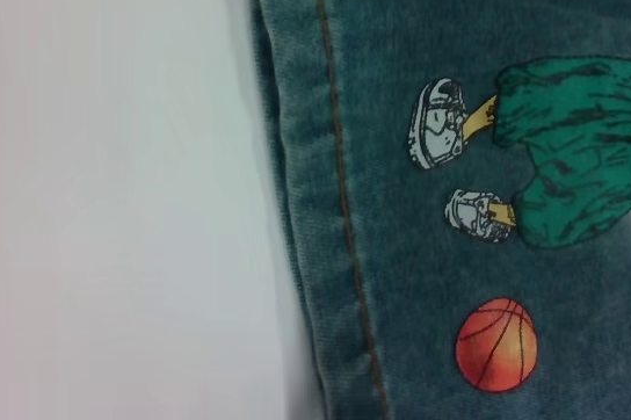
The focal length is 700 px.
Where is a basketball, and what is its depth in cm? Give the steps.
Location: (497, 344)
Edge pixels: (466, 379), (529, 315)
Span in pixels = sqrt((529 - 466)**2 + (379 - 315)**2) = 90 px
Physical span ~ 2.7 cm
Distance = focal length * physical span / span in pixels = 700 * 2.7 / 90 = 21.0 cm
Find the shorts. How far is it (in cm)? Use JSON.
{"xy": [329, 154], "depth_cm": 18.4}
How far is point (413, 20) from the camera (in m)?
0.188
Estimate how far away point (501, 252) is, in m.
0.207
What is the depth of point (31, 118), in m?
0.163
